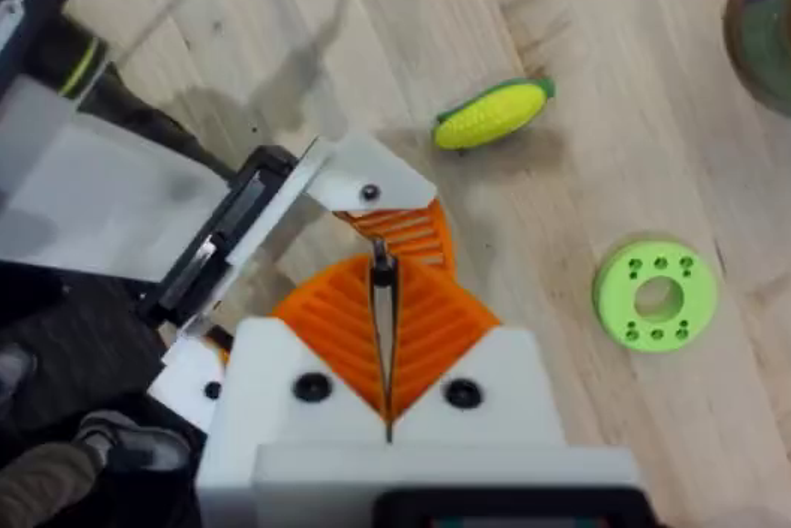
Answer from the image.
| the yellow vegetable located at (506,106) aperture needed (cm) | 3.5 |
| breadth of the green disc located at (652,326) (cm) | 9.3 |
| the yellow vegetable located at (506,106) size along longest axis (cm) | 9.2 |
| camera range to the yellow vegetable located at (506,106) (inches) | 15.5 |
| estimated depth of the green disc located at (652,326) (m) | 0.429 |
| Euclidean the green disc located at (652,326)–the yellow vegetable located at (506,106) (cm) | 20.8 |
